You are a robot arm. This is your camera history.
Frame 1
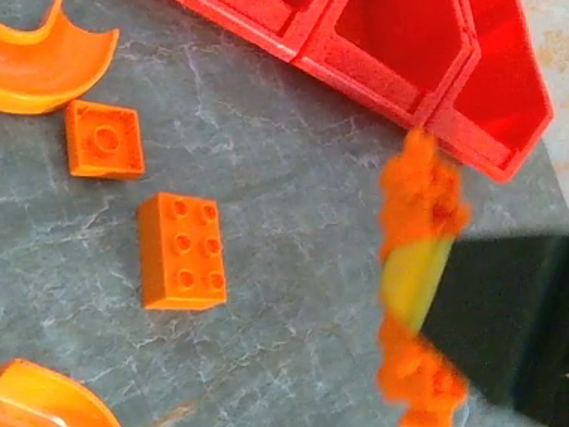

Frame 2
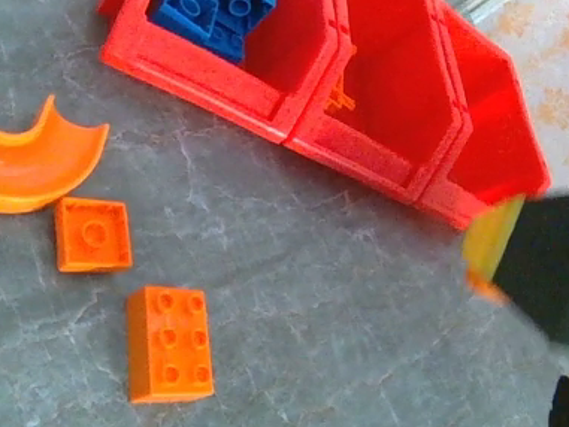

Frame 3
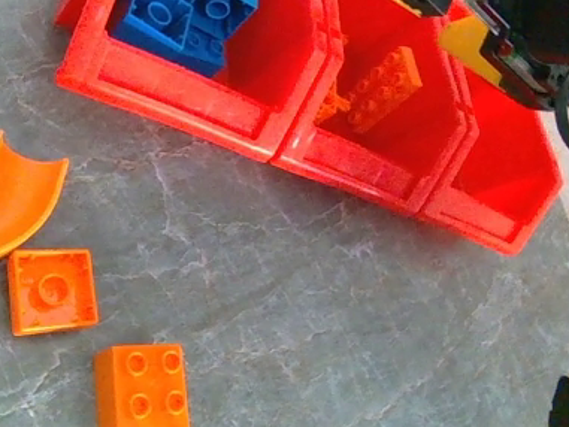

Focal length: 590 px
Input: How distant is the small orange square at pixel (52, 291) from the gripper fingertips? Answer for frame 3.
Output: Something like 16.5cm.
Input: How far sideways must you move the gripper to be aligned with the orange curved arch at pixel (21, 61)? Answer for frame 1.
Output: Roughly 10.0cm left.
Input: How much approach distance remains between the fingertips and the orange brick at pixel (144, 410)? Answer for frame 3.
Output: Roughly 9.8cm.
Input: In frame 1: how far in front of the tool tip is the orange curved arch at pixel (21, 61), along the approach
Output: Estimated 17.2cm.
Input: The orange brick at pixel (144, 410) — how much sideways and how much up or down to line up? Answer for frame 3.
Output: Slide 4.5cm left and 10.4cm down.
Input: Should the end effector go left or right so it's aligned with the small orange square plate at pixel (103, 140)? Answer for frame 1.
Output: Left.
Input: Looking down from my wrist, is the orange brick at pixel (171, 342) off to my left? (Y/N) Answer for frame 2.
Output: Y.
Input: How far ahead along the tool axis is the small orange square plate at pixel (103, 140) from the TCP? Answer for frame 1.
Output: 17.6cm or so.
